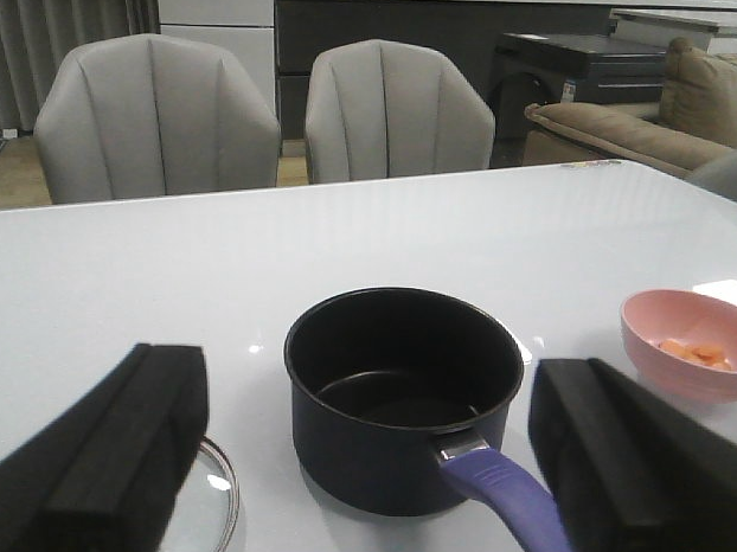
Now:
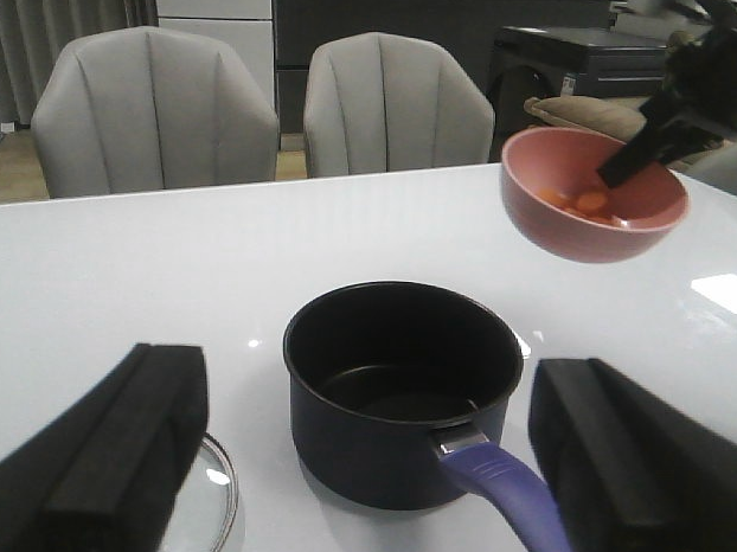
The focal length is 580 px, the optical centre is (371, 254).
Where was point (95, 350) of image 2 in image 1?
[96, 355]
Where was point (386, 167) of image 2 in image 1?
[387, 173]
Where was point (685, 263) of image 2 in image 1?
[686, 269]
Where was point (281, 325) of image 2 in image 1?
[282, 331]
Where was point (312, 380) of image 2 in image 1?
[313, 386]
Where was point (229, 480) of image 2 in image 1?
[230, 485]
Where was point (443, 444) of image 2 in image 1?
[444, 450]
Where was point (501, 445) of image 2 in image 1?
[502, 452]
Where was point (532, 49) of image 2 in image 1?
[532, 55]
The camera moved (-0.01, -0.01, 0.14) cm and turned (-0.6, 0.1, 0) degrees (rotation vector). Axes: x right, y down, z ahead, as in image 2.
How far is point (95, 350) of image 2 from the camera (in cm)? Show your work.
Same point in image 1: (96, 355)
Lens distortion: small
With the camera's turn undone = (96, 355) rotated by (0.6, -0.1, 0) degrees = (95, 349)
Disparity in y = 349 - 350 = -1 px, too small to triangulate
Depth ≈ 52.5 cm
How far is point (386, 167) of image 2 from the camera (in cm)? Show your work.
Same point in image 1: (387, 173)
Lens distortion: small
With the camera's turn undone = (387, 173) rotated by (0.6, -0.1, 0) degrees = (386, 167)
Disparity in x = 386 - 386 = 0 px, too small to triangulate
Depth ≈ 143.1 cm
